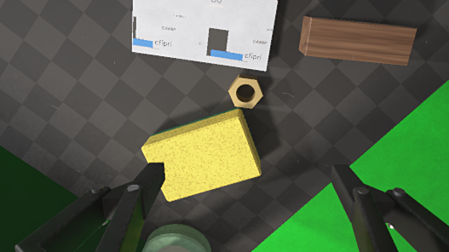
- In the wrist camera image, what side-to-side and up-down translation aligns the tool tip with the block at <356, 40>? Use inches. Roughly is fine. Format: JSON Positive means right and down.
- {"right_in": 4, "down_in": -2}
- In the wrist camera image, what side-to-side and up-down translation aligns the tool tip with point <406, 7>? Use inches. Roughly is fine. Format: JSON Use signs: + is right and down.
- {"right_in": 6, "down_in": -3}
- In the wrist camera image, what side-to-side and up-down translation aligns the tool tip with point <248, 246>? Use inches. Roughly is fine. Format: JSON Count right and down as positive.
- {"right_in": 0, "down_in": 9}
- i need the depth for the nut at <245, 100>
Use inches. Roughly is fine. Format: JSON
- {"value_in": 13}
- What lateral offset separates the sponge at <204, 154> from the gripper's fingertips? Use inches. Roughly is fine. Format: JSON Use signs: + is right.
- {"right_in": -2}
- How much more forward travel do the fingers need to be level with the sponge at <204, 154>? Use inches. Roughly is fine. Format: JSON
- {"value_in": 6}
